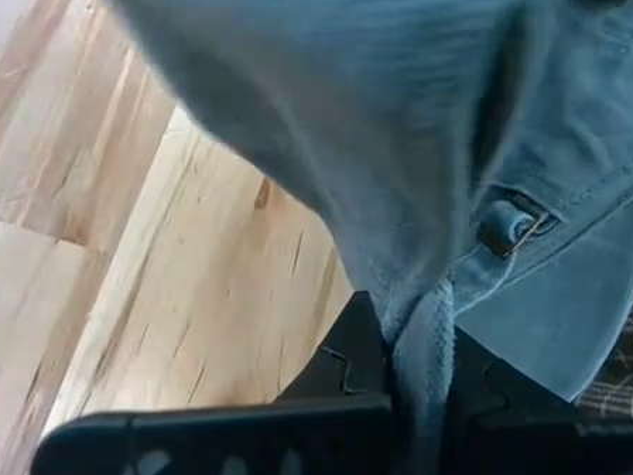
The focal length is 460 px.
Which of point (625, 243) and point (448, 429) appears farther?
point (625, 243)

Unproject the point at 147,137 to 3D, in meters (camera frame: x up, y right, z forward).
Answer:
(0.038, -0.064, 0.186)

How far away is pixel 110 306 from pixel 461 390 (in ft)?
0.490

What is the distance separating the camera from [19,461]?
16.2cm

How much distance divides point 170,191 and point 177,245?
2.1 cm

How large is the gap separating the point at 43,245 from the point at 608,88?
0.665ft

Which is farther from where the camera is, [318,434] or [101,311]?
[101,311]

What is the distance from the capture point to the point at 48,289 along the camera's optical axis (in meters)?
0.168

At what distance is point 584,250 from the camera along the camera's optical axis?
0.551 ft

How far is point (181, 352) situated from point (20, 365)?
52 mm

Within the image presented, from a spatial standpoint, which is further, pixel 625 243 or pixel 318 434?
pixel 625 243

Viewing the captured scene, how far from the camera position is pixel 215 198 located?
19.8 cm

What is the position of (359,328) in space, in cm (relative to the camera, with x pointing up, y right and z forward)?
(-1.6, 0.8, 8.1)

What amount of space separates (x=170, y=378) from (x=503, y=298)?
0.441ft

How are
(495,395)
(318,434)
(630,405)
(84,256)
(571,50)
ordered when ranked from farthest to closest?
(630,405) → (84,256) → (571,50) → (495,395) → (318,434)

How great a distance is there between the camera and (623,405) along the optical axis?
0.765 meters

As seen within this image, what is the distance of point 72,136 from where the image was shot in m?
0.173

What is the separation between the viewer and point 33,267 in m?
0.166

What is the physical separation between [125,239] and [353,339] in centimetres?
13.0

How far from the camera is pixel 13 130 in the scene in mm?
165

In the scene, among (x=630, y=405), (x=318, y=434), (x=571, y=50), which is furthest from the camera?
(x=630, y=405)

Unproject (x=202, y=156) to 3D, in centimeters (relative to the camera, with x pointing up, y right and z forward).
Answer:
(3.3, -4.6, 19.6)

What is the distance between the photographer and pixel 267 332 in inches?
8.15
